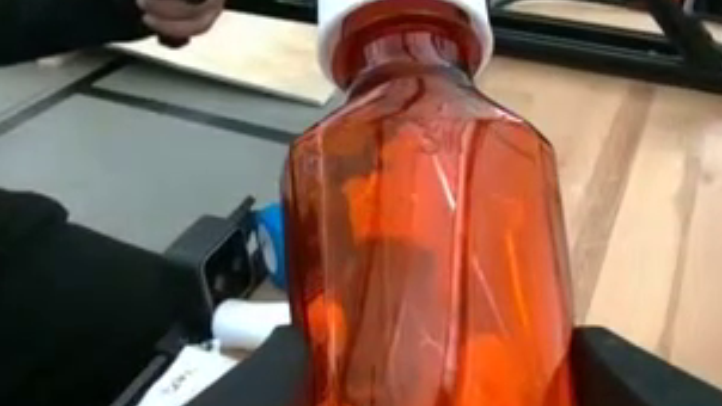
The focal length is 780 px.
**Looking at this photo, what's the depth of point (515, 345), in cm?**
Approximately 9.6 cm.

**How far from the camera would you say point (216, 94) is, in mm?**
Approximately 2559 mm.

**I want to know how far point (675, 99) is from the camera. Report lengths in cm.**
Approximately 67.1 cm.

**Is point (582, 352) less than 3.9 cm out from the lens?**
Nope.

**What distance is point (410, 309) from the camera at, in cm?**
Approximately 9.7 cm.

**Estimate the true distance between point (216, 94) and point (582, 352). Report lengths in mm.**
Approximately 2543 mm.

